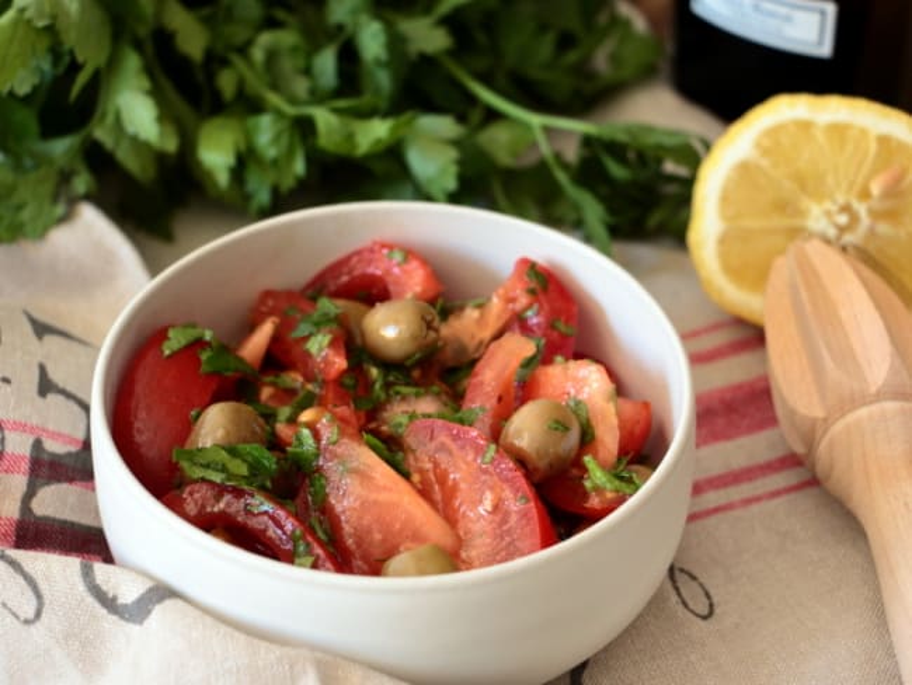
Depth comparison of the spot at pixel column 25, row 265 and the red tomato wedge at column 250, row 521: the farther is the spot at pixel column 25, row 265.
The camera sees the chopped parsley at column 229, row 465 at a depth of 44.3 cm.
The depth of the green olive at column 542, row 437 is 44.9 cm.
